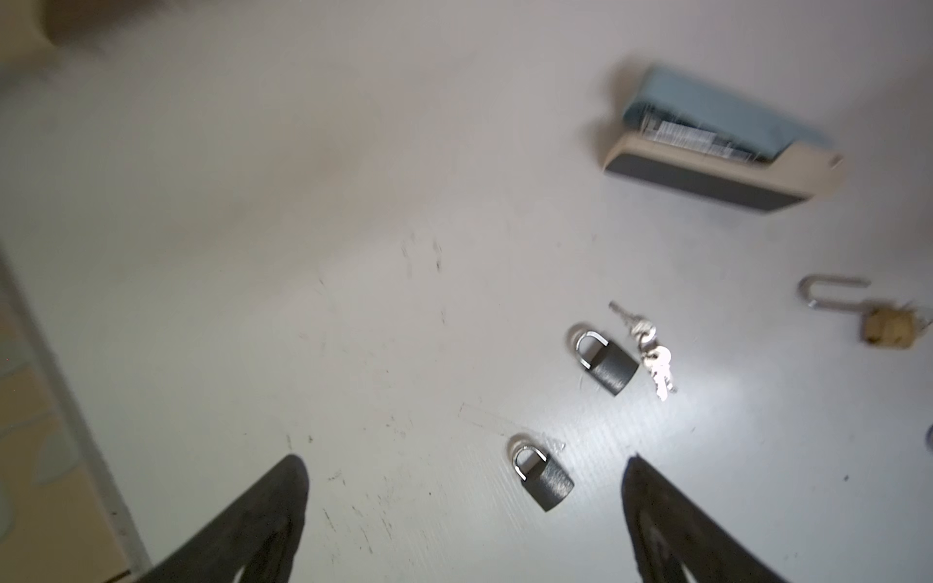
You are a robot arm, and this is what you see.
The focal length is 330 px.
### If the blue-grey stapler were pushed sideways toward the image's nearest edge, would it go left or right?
right

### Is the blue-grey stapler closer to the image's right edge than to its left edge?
yes

